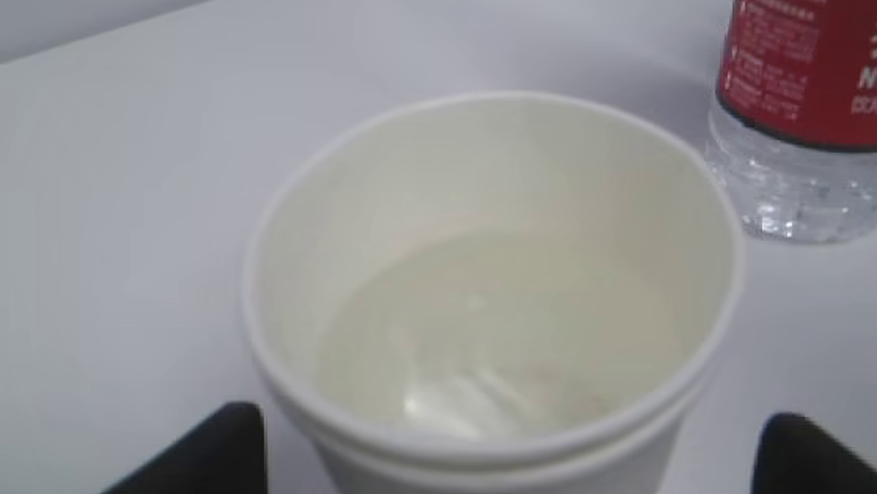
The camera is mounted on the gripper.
the red bottle label near (x=825, y=70) lateral offset from jaws = right 8 cm
Aim at the red bottle label near (x=825, y=70) image vertical direction = up
